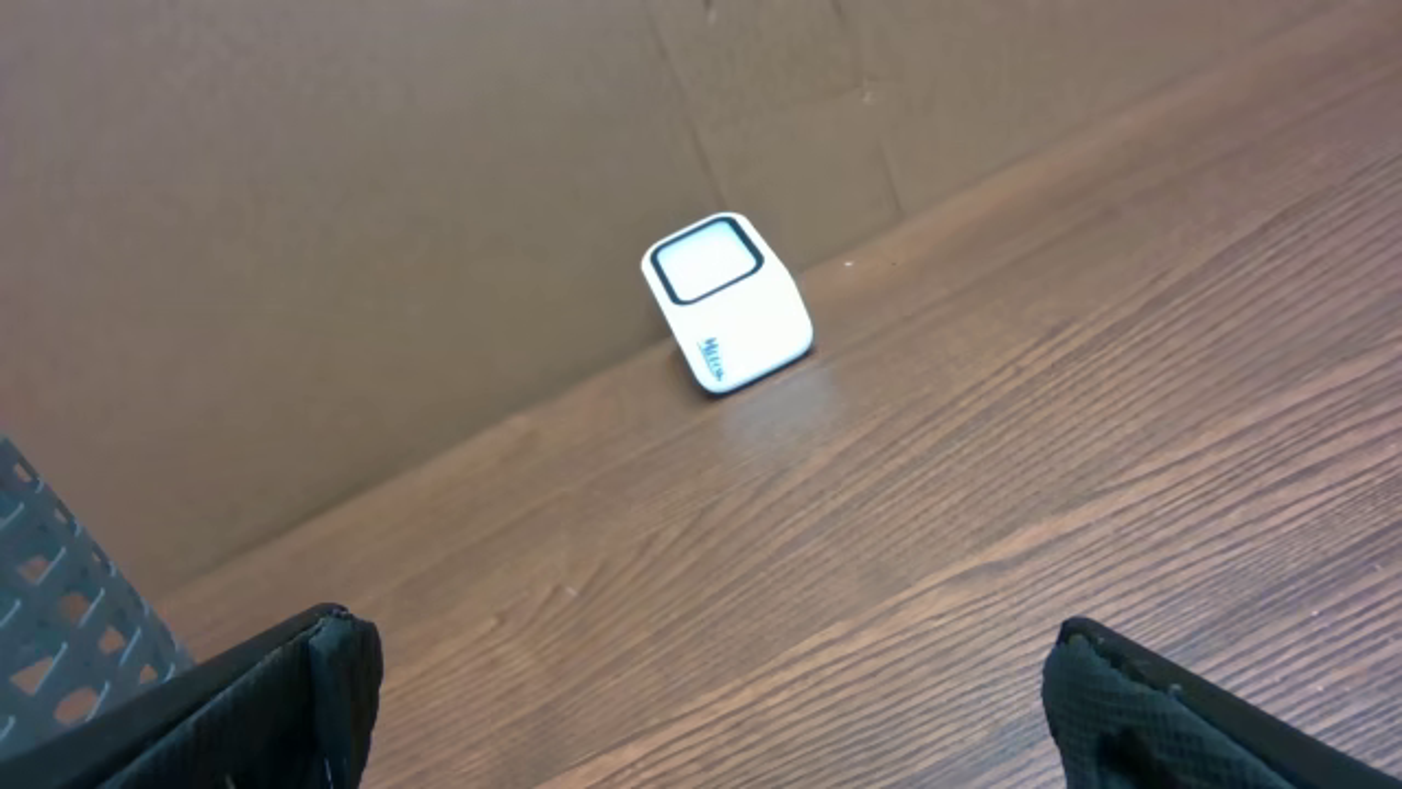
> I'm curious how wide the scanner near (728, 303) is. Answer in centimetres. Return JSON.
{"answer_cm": 9}
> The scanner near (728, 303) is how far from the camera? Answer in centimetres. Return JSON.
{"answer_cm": 49}
